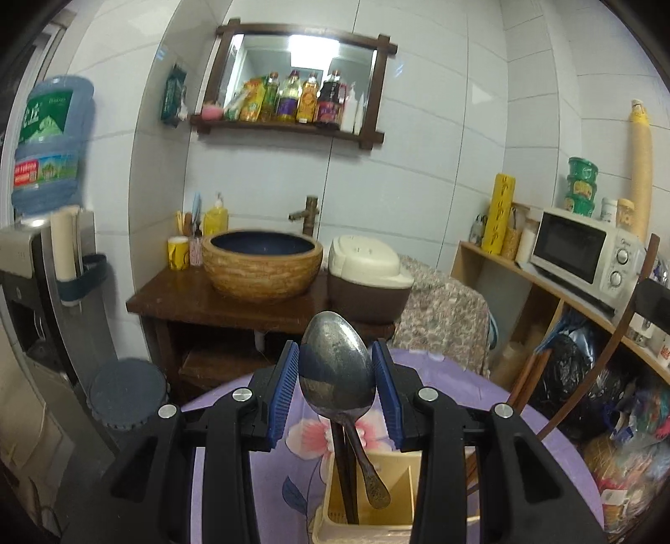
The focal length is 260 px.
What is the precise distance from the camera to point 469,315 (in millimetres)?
739

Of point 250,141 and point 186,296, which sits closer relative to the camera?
point 186,296

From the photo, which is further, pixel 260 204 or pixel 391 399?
pixel 260 204

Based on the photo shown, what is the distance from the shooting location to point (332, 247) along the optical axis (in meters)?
0.694

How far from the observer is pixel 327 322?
0.386 feet

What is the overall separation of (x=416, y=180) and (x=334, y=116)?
0.455 metres

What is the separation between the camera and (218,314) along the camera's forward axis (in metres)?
0.607

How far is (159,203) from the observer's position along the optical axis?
0.701m

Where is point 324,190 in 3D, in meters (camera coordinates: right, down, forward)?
(-0.043, -0.363, 0.982)

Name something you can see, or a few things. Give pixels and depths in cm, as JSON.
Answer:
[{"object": "metal spoon", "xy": [335, 368], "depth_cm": 10.3}, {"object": "dark round lid", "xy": [128, 393], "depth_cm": 51.7}, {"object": "cream divided holder", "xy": [392, 473], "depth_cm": 17.7}]

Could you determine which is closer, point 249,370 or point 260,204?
point 249,370

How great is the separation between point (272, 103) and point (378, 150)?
1.525 ft

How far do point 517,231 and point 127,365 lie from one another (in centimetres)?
159.0

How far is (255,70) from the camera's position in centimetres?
74.8

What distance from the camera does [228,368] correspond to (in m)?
0.782

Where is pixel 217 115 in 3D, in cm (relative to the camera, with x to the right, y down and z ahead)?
(-42.8, -60.2, 71.7)

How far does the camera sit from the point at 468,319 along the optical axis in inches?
29.25

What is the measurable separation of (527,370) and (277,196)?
3.215 ft
